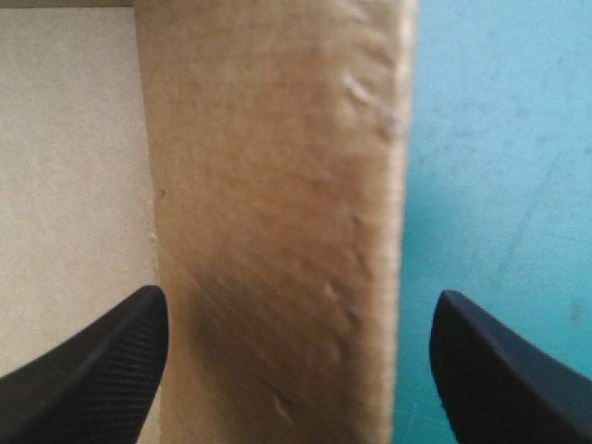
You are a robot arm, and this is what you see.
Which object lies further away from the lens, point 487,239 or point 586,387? point 487,239
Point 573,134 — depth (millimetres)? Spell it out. one hundred fifty-three millimetres
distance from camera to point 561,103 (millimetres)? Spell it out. one hundred fifty-one millimetres
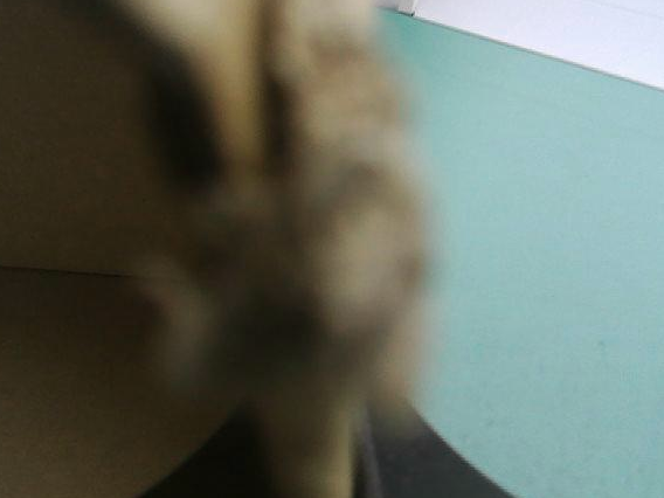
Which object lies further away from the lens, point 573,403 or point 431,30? point 431,30
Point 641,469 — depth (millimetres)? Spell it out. two hundred forty-two millimetres
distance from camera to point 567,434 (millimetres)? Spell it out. two hundred forty-eight millimetres
